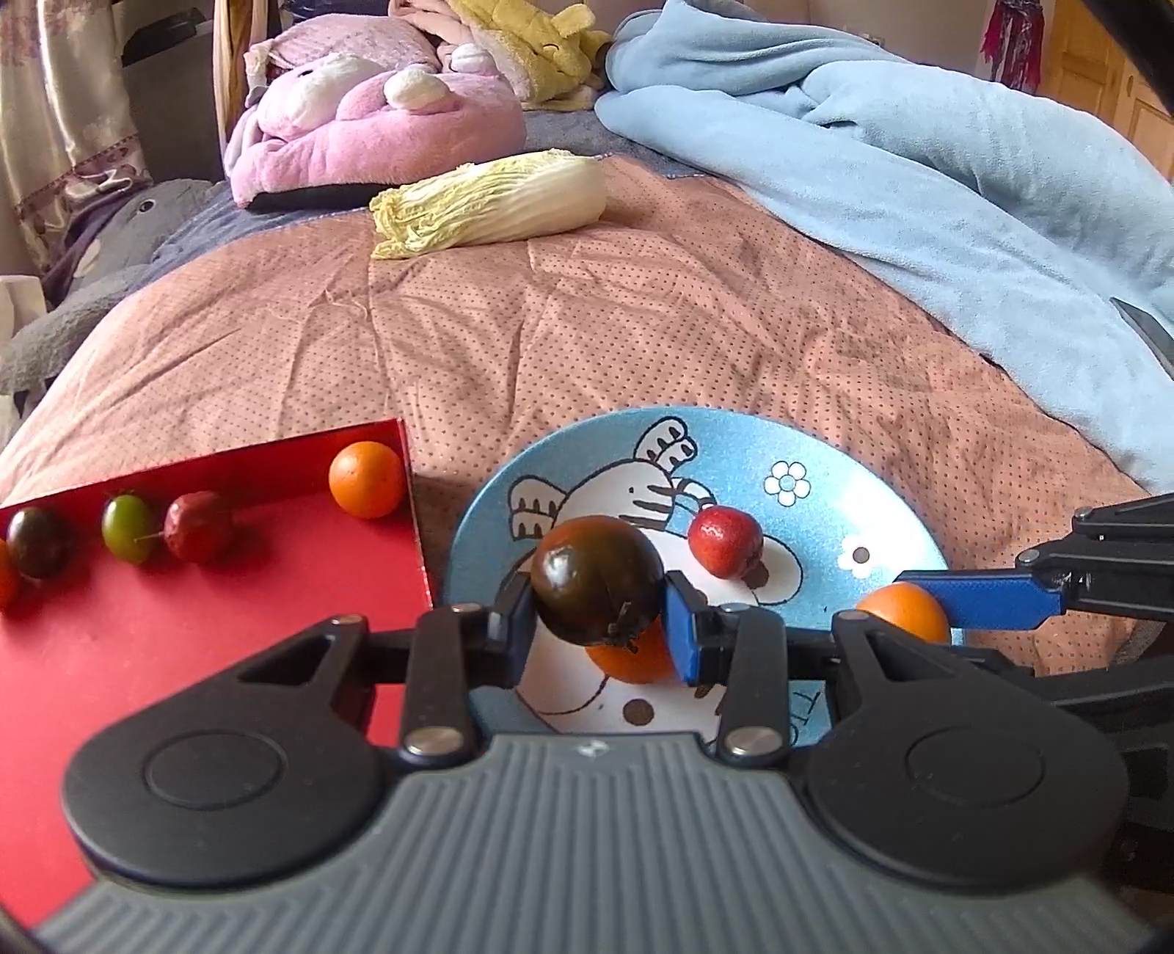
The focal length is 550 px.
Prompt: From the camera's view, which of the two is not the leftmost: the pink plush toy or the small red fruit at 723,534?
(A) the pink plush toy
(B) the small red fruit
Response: B

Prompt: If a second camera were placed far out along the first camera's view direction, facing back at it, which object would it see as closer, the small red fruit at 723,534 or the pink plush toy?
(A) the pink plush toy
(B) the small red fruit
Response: A

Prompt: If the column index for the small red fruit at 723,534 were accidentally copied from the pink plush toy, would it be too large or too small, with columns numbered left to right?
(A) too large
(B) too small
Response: B

